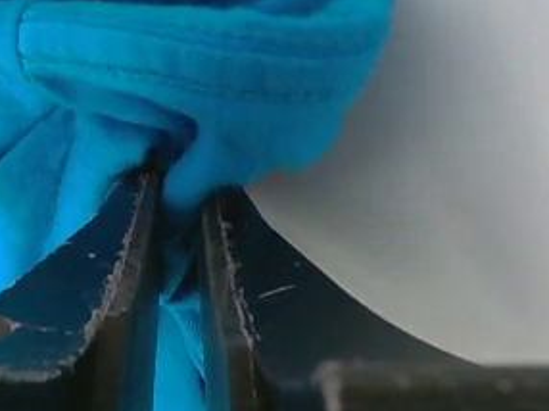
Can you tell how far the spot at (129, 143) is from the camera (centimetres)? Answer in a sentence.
The spot at (129, 143) appears at a camera distance of 13.8 centimetres.
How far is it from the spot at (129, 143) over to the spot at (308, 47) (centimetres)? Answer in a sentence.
In the real scene, the spot at (129, 143) and the spot at (308, 47) are separated by 3.8 centimetres, point to point.
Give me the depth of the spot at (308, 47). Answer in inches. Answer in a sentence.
From where the picture was taken, the spot at (308, 47) is about 5.0 inches away.
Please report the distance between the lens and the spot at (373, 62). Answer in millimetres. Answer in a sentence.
Along the camera's viewing axis, the spot at (373, 62) is 127 millimetres out.
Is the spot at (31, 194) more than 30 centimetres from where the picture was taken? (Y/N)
N
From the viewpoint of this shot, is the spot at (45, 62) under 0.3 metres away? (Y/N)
Y
